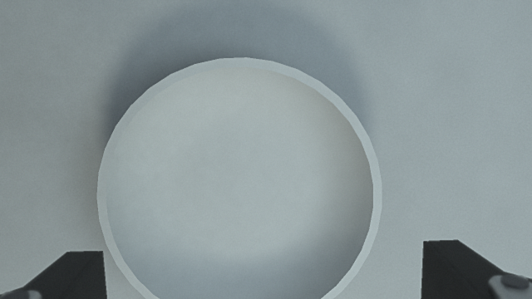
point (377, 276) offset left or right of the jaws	Right by 0.05m
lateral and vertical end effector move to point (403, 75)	Right by 0.05m, up by 0.04m
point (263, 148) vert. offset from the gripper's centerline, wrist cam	Up by 0.02m
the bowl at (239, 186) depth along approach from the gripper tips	0.07m
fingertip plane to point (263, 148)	0.07m
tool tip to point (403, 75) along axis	0.07m
